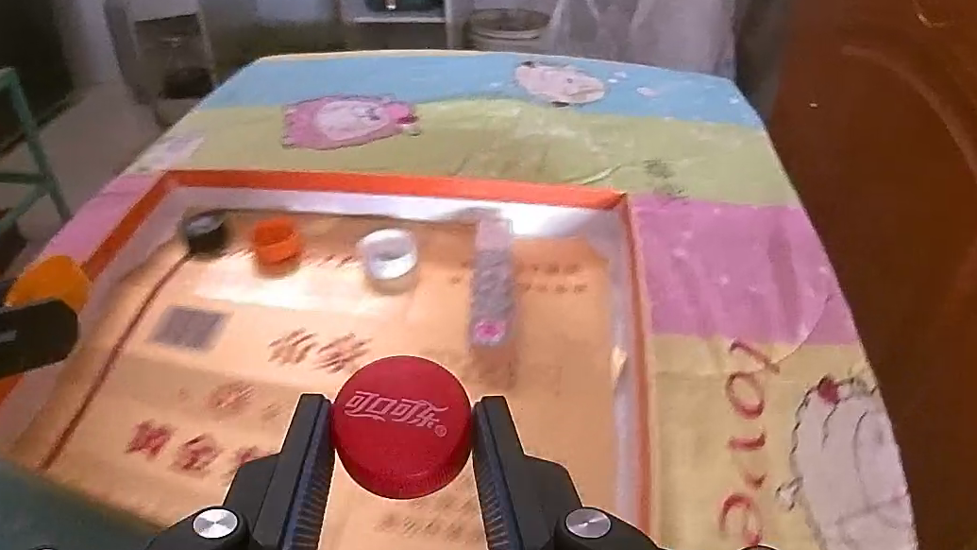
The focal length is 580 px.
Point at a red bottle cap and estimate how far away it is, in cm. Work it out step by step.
Location: (402, 438)
Edge pixels: (402, 355), (402, 500)
Apparent size = 500 − 355 = 145 px
Physical size ≈ 3.1 cm
Depth = focal length × physical size / apparent size = 580 × 3.1 / 145 = 12.4 cm
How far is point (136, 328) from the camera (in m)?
0.30
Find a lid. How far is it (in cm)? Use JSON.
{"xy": [641, 333], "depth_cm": 23.3}
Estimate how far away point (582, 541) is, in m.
0.07
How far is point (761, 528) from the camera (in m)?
0.18
